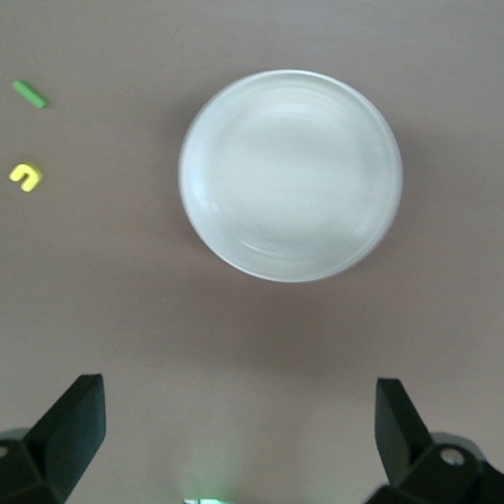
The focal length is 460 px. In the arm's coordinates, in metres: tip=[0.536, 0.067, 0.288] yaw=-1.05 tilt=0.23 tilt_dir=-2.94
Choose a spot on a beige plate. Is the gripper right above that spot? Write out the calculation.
Beige plate: pixel (291, 175)
Spot straight below the gripper: (282, 183)
Offset right in the image ≈ 0.009 m
Offset up in the image ≈ 0.008 m
Image right, in the arm's axes = (cos(yaw), sin(yaw)) = (cos(-1.05), sin(-1.05)) = (0.498, -0.867)
Image up, in the arm's axes = (-sin(yaw), cos(yaw)) = (0.867, 0.498)
Move = offset right · image right + offset up · image up = 0.009 · (0.498, -0.867) + 0.008 · (0.867, 0.498) = (0.011, -0.004) m
Target = tip + move = (0.536, 0.067) + (0.011, -0.004) = (0.547, 0.063) m
Distance to move = √(0.011² + (-0.004)²) = 0.012 m
Lined up (within 0.02 m)? 0.012 < 0.02, so yes
